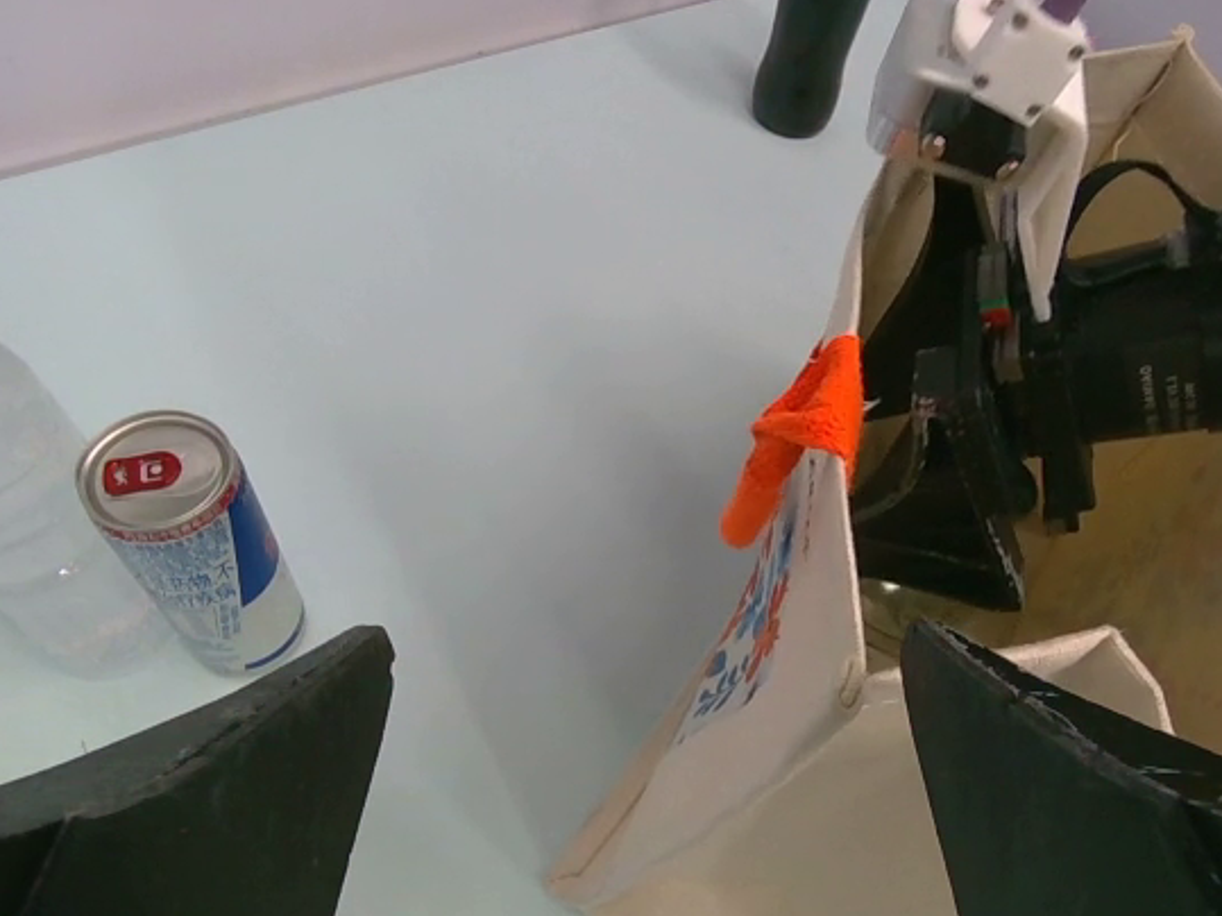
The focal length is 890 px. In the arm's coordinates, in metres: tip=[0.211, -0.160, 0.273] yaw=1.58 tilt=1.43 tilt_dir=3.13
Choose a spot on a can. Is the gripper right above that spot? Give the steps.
Can: at (171, 497)
Where the gripper would land: (573, 903)
Error right in the picture: about -0.149 m
Error up in the picture: about 0.108 m
Picture right, in the arm's axes = (cos(yaw), sin(yaw)) = (cos(1.58), sin(1.58)) = (-0.009, 1.000)
Picture up, in the arm's axes = (-sin(yaw), cos(yaw)) = (-1.000, -0.009)
Move = error right * picture right + error up * picture up = -0.149 * (-0.009, 1.000) + 0.108 * (-1.000, -0.009) = (-0.107, -0.150) m
Goal = tip + move = (0.211, -0.160) + (-0.107, -0.150) = (0.104, -0.310) m
Distance to move = sqrt((-0.107)^2 + (-0.150)^2) = 0.184 m
Lined up (within 0.02 m)? 0.184 >= 0.02, so no
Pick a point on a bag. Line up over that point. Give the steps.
Bag: at (785, 762)
Where the gripper would land: (573, 903)
Error right in the picture: about 0.035 m
Error up in the picture: about -0.006 m (as if seen from straight overhead; perspective puts the point's pixel above the landing spot)
Picture right, in the arm's axes = (cos(yaw), sin(yaw)) = (cos(1.58), sin(1.58)) = (-0.009, 1.000)
Picture up, in the arm's axes = (-sin(yaw), cos(yaw)) = (-1.000, -0.009)
Move = error right * picture right + error up * picture up = 0.035 * (-0.009, 1.000) + (-0.006) * (-1.000, -0.009) = (0.006, 0.035) m
Goal = tip + move = (0.211, -0.160) + (0.006, 0.035) = (0.217, -0.125) m
Distance to move = sqrt(0.006^2 + 0.035^2) = 0.036 m
Lined up before moving (within 0.02 m)? 0.036 >= 0.02, so no
